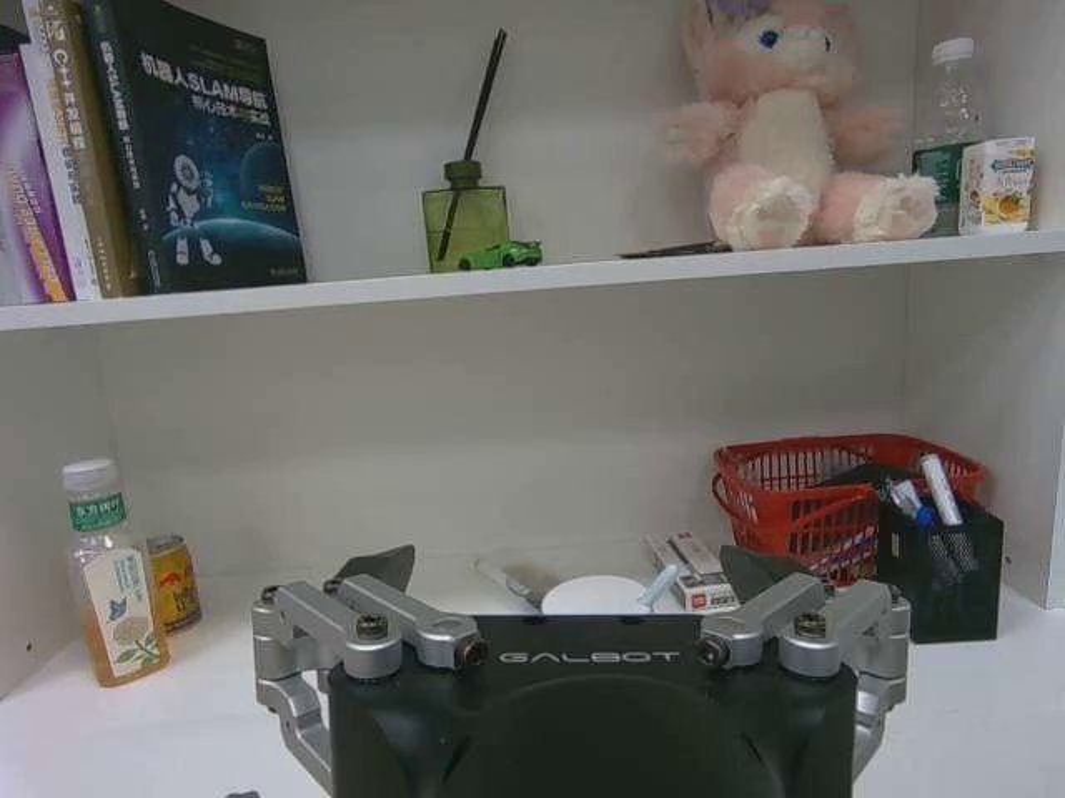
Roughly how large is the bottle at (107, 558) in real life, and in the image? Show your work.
Real size ~ 20.3 cm
Edges: (86, 460), (133, 678)
Size in the image = sqrt((133 - 86)**2 + (678 - 460)**2) = 223 px
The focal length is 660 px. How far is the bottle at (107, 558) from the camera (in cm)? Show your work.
Depth = focal length * real size / size in the image = 660 * 20.3 / 223 = 60.1 cm
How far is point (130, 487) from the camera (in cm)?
78.2
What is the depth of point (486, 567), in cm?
75.6
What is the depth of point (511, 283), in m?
0.520
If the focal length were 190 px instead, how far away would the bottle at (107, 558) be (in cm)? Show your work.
Depth = focal length * real size / size in the image = 190 * 20.3 / 223 = 17.3 cm
